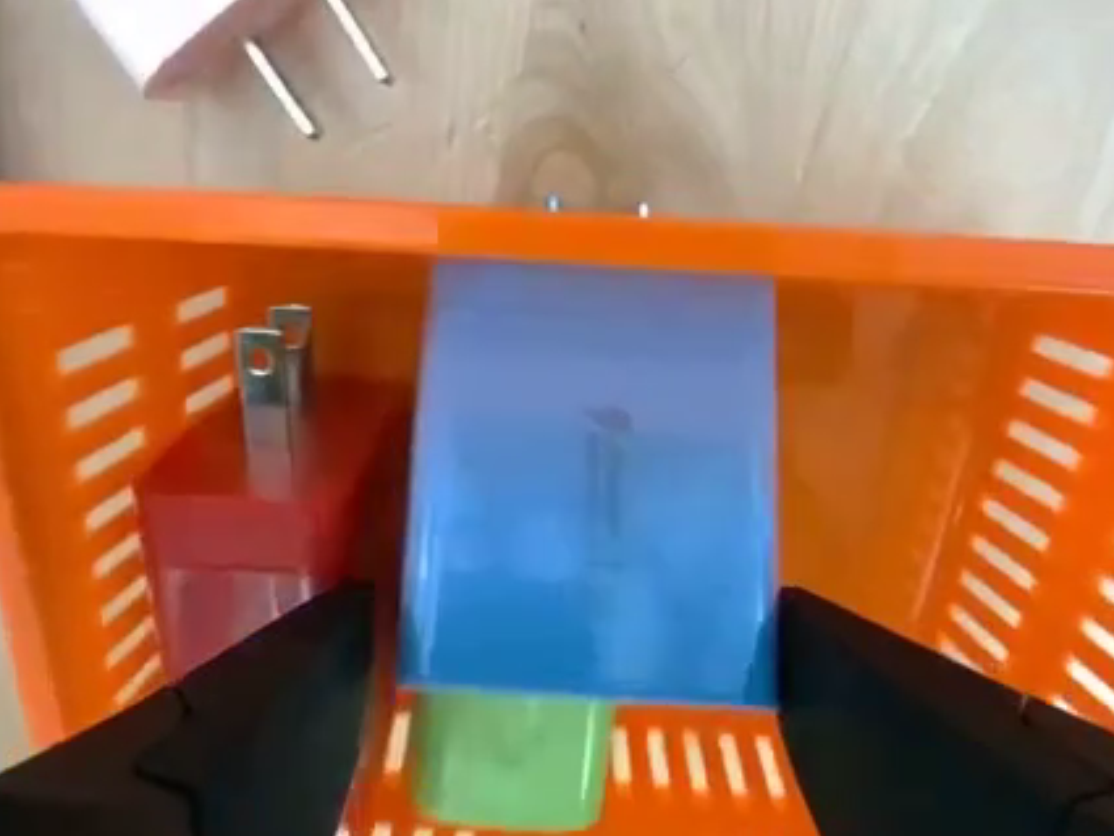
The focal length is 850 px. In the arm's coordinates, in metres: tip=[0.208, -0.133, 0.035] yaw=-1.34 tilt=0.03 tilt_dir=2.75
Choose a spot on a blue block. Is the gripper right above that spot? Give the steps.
Blue block: at (593, 467)
Going straight down, the gripper lands at: (566, 620)
Gap right in the image: about 0.003 m
Gap up in the image: about 0.024 m
Image right, in the arm's axes = (cos(yaw), sin(yaw)) = (cos(-1.34), sin(-1.34)) = (0.229, -0.973)
Image up, in the arm's axes = (-sin(yaw), cos(yaw)) = (0.973, 0.229)
Move = gap right * image right + gap up * image up = 0.003 * (0.229, -0.973) + 0.024 * (0.973, 0.229) = (0.024, 0.003) m
Goal = tip + move = (0.208, -0.133) + (0.024, 0.003) = (0.232, -0.130) m
Distance to move = sqrt(0.024^2 + 0.003^2) = 0.024 m
Lined up (within 0.02 m)? 0.024 >= 0.02, so no
